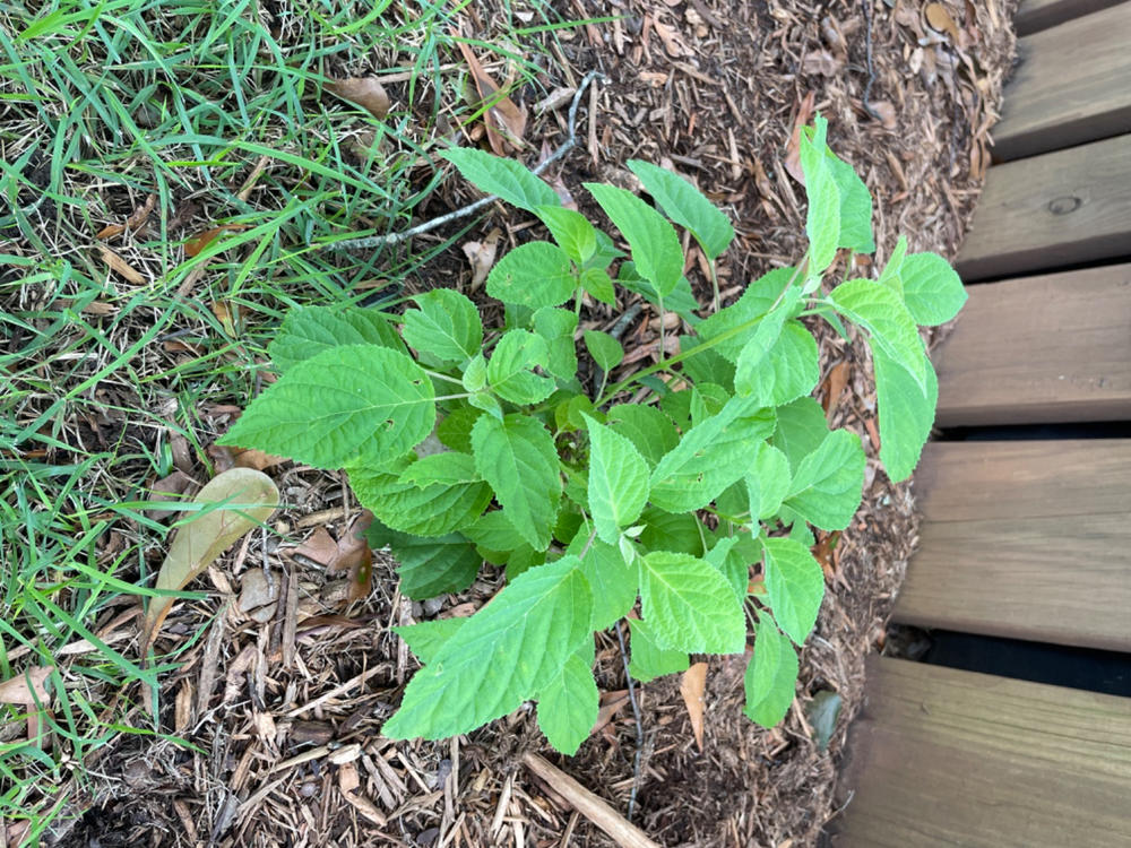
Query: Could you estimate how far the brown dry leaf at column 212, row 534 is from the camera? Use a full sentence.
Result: The z-distance from the camera to the brown dry leaf at column 212, row 534 is 76.0 cm.
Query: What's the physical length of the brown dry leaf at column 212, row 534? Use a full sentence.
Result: Lengthwise, the brown dry leaf at column 212, row 534 comes in at around 15.3 cm.
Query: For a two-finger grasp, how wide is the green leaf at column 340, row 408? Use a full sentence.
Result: The real-world width of the green leaf at column 340, row 408 is close to 6.7 cm.
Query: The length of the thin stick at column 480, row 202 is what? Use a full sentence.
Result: The span of the thin stick at column 480, row 202 along its longest direction is 26.9 cm.
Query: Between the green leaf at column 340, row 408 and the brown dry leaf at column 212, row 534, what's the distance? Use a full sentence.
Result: The estimated distance from the brown dry leaf at column 212, row 534 to the green leaf at column 340, row 408 is 19.0 cm.
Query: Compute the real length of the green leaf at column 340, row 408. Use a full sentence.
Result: In real life, the green leaf at column 340, row 408 is about 13.2 cm long.
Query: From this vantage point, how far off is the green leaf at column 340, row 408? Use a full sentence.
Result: Seen from the camera, the green leaf at column 340, row 408 lies at a depth of 63.8 cm.
